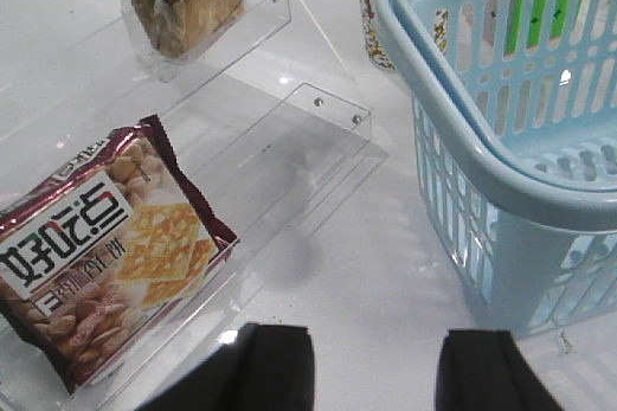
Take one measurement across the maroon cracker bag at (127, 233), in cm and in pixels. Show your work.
Physical size ~ 13.7 cm
Edge pixels: (10, 320), (192, 185)
Size in pixels = sqrt((192 - 10)**2 + (320 - 185)**2) = 227 px
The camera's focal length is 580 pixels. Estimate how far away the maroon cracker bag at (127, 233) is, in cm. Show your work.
Distance = focal length * physical size / size in pixels = 580 * 13.7 / 227 = 35.0 cm
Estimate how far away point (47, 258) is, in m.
0.335
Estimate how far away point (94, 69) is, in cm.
61.9
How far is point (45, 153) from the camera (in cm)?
53.9
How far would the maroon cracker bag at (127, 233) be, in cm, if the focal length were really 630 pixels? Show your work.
Distance = focal length * physical size / size in pixels = 630 * 13.7 / 227 = 38.0 cm
